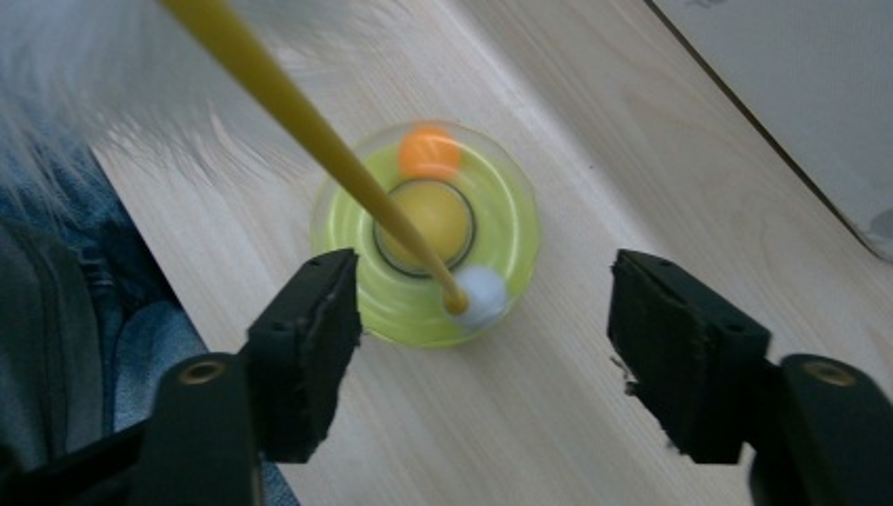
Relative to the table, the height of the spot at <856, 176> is 26 mm.
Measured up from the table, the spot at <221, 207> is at 0 mm.
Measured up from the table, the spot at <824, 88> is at 43 mm.
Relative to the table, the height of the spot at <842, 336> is 0 mm.
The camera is 216 mm above the table.
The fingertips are 104 mm off the table.
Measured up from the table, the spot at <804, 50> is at 48 mm.
